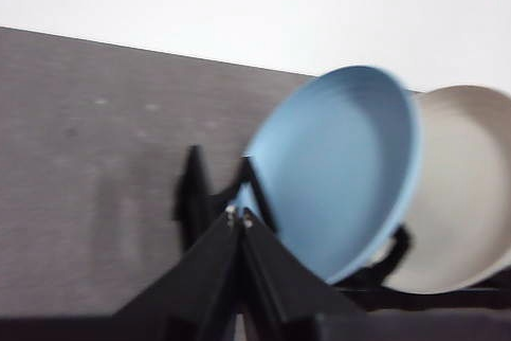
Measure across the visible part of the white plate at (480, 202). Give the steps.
True size ≈ 17.7 cm
Edges: (461, 287), (494, 90)
Size in the image = √((494 − 461)² + (287 − 90)²) = 200 px
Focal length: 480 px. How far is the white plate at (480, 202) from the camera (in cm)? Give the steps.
Depth = focal length × true size ÷ size in the image = 480 × 17.7 ÷ 200 = 42.5 cm
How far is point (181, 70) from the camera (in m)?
0.756
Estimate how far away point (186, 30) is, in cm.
79.4
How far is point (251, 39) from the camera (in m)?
0.832
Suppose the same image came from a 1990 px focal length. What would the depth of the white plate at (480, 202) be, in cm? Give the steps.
Depth = focal length × true size ÷ size in the image = 1990 × 17.7 ÷ 200 = 176.1 cm
